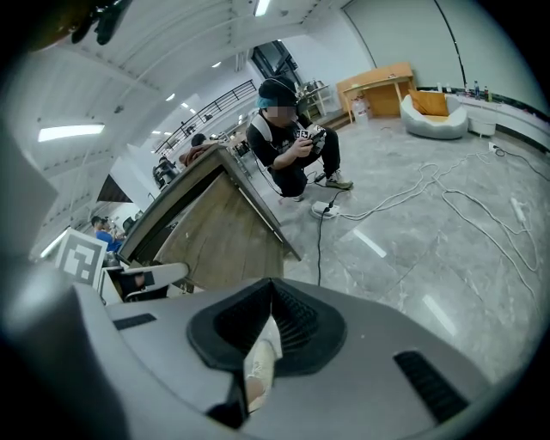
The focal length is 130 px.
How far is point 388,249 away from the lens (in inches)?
20.43

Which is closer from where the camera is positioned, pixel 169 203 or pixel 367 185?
pixel 169 203

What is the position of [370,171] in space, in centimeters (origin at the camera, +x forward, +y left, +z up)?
(98.7, -90.1, 37.9)

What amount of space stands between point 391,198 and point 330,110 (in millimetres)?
3861

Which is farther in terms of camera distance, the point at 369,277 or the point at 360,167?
the point at 360,167

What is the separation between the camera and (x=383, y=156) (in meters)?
1.024

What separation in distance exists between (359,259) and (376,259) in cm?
8.9

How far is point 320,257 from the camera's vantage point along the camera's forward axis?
709 millimetres

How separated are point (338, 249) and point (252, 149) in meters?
0.849

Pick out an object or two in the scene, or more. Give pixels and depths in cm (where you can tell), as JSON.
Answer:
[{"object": "power strip", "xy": [326, 205], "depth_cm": 93.2}, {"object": "door", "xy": [219, 232]}, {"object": "person", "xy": [288, 143], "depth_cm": 83.7}]

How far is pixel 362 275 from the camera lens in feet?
1.699

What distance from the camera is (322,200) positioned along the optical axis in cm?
105.3

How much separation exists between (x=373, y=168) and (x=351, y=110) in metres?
2.248

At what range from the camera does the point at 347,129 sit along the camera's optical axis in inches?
83.14

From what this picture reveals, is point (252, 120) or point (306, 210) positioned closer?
point (252, 120)

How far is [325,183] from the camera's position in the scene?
1.187 meters

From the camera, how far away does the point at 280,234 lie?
624mm

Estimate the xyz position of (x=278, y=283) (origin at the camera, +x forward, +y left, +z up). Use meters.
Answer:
(0.095, -0.005, -0.056)
